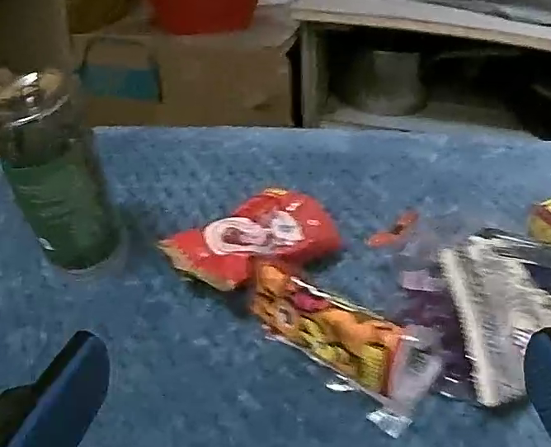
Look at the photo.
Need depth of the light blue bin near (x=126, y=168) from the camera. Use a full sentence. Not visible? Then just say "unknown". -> unknown
Is it pixel (x=153, y=110) or the green bottle that's farther from the camera? Use a full sentence. Not visible? Then just say "unknown". -> Comparing how far pixel (x=153, y=110) and the green bottle are from the camera, the farther is pixel (x=153, y=110).
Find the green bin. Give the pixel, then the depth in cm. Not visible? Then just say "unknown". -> unknown
how far away is the orange packet near (x=333, y=337) from the camera in this shot
Use a full sentence. Not visible? Then just say "unknown". -> Measured from the camera, the orange packet near (x=333, y=337) is 23.0 cm away.
Tell me the distance from the camera to pixel (x=90, y=74). Use a full sentence. -> Relative to the camera, pixel (x=90, y=74) sits at a depth of 73.4 cm.
how far away is the black-and-white bag from the camera in this shot
Use a full sentence. Not visible? Then just say "unknown". -> The range from the camera to the black-and-white bag is 22.1 cm.
